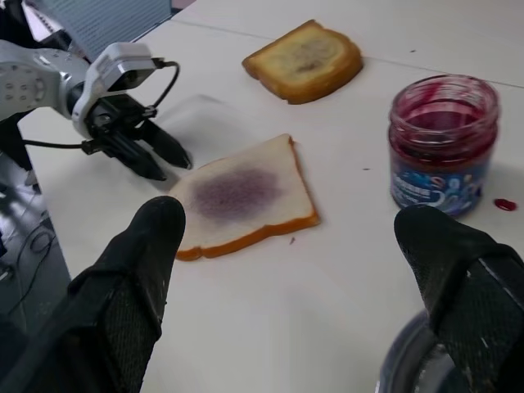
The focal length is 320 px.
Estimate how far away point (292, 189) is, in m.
0.266
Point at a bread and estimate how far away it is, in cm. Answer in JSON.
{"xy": [313, 60], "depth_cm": 36.2}
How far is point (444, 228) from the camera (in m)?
0.080
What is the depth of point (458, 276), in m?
0.070
